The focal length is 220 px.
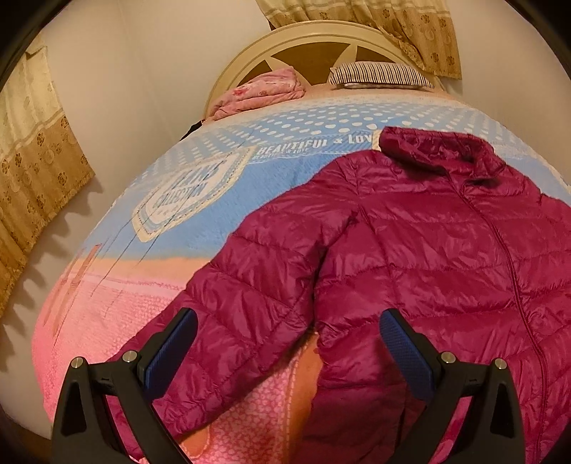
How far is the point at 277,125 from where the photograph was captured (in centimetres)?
64.6

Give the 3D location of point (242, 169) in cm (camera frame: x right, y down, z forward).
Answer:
(-9.5, -15.8, 43.4)

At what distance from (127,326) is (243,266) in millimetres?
188

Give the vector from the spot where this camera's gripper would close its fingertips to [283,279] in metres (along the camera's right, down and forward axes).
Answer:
(-0.003, -0.006, 0.053)

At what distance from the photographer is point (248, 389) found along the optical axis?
15.1 cm

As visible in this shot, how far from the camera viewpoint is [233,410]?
0.458ft

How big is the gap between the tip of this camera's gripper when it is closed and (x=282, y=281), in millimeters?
54

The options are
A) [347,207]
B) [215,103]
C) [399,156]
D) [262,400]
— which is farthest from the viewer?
[215,103]

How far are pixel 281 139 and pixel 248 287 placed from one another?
46.1 cm

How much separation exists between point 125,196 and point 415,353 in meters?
0.858

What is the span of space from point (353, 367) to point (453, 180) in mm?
300

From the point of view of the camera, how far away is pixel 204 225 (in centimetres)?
33.5

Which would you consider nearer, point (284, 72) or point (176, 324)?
point (176, 324)

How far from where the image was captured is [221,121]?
1.011 metres

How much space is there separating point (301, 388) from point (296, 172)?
0.328 metres

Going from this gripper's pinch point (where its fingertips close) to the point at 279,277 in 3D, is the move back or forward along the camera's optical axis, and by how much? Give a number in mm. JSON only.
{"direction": "forward", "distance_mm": 57}

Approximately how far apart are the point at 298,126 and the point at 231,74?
1251mm

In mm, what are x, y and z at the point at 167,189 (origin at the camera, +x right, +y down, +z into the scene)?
(-315, -146, 502)

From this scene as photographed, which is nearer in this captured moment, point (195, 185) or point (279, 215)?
point (279, 215)

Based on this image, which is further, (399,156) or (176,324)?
(399,156)

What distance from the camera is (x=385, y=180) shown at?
0.266m

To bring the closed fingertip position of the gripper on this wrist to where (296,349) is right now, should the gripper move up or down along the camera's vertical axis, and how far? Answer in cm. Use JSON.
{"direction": "down", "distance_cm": 5.2}

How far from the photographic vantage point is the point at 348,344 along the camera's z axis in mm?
143

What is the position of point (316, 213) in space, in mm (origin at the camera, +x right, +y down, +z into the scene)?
(31, -33, 230)

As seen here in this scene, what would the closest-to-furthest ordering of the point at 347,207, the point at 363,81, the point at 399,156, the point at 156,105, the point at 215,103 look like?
the point at 347,207 < the point at 399,156 < the point at 363,81 < the point at 215,103 < the point at 156,105

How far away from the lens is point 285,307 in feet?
0.564

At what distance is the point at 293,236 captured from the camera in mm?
213
